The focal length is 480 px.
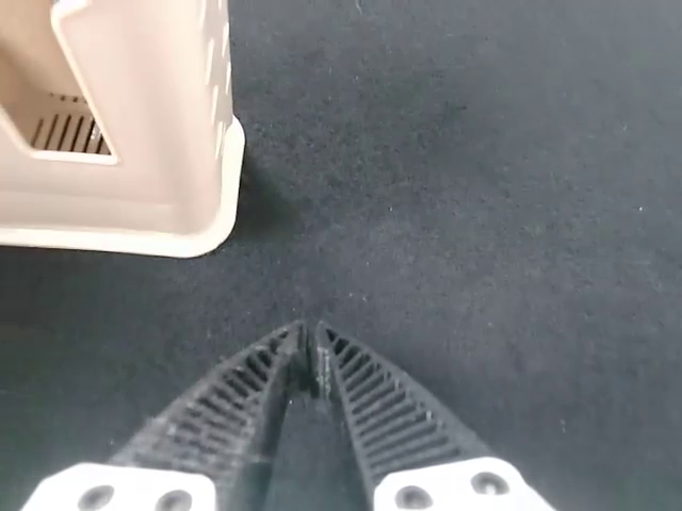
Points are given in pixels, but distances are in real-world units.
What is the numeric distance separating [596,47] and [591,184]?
0.084 m

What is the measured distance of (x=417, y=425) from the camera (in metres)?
0.093

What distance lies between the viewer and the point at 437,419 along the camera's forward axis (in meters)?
0.094

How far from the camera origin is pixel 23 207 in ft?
0.471

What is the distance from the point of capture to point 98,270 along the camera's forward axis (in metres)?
0.162

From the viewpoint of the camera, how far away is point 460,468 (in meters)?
0.079

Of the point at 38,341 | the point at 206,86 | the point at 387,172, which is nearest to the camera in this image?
the point at 206,86

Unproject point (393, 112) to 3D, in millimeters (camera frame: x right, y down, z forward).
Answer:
(25, -58, 207)

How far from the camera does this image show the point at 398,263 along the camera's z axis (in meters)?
0.179

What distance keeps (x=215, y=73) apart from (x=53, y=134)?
5.3 cm

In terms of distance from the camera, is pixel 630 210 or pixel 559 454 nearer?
pixel 559 454

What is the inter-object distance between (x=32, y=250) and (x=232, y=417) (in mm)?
111

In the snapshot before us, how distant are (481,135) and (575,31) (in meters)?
0.091

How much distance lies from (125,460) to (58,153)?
7.9 cm

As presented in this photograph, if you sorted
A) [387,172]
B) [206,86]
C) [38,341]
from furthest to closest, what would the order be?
[387,172], [38,341], [206,86]

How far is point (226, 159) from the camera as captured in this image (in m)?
0.173

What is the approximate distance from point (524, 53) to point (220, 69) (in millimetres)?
162

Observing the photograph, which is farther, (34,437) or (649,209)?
(649,209)

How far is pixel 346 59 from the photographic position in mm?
215

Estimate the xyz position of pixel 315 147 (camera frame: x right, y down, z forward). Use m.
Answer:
(-0.008, -0.041, 0.194)

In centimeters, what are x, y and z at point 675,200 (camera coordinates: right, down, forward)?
(14.6, -2.1, 20.9)

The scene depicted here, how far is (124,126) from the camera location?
4.35 inches

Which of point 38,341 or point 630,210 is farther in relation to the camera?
point 630,210
